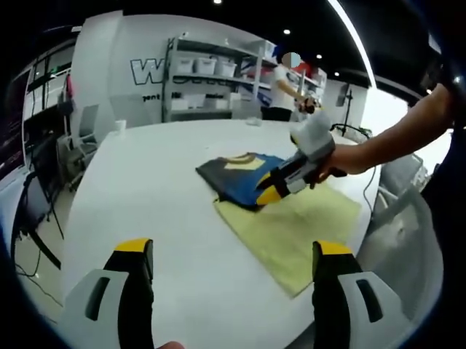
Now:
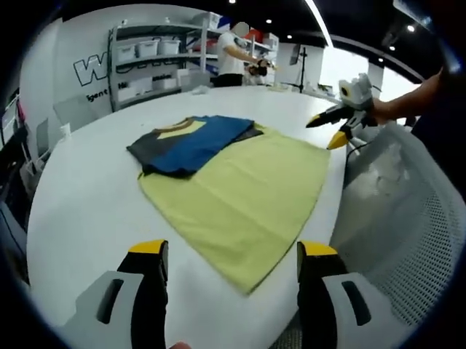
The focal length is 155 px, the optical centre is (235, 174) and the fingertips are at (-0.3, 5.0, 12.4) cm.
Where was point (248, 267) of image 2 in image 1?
[295, 280]
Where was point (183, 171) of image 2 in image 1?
[255, 206]
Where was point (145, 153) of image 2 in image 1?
[217, 180]
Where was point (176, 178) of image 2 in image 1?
[247, 209]
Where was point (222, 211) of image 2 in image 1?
[281, 241]
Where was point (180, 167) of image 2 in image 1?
[251, 201]
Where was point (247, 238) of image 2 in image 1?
[296, 262]
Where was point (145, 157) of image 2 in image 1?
[219, 185]
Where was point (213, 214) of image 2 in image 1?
[275, 242]
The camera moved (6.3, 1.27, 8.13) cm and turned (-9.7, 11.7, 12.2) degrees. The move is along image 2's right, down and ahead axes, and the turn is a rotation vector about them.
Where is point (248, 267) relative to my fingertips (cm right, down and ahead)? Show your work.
Same point in image 1: (295, 280)
Lens distortion: too large to triangulate
Depth by eye: about 13.5 cm
Right of the camera: about 1.3 cm
Down from the camera: about 9.3 cm
From the fingertips = (right, down, depth) - fingertips = (1.3, 9.3, 13.5) - (-0.3, 5.0, 12.4) = (1.6, 4.3, 1.1) cm
Is that point where the fingertips would close? no
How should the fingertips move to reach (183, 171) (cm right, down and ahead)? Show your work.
Same point in image 1: (255, 206)
Lens distortion: small
With the camera's turn undone = (255, 206) rotated by (9.7, -11.7, -12.2) degrees = (227, 178)
Disparity in x = 227 - 183 = 44 px
Pixels from centre = 227 - 235 = -8 px
Depth = (focal length * move right - pixels from centre * move ahead) / disparity = (155 * 6.3 - (-8) * 8.13) / 44 = (976.5 - (-65.04)) / 44 = 1041.54 / 44 = 23.7 cm
Right of the camera: about -8.2 cm
Down from the camera: about -0.4 cm
From the fingertips = (right, down, depth) - fingertips = (-8.2, -0.4, 23.7) - (-0.3, 5.0, 12.4) = (-7.9, -5.4, 11.3) cm
Is that point where the fingertips would close? no
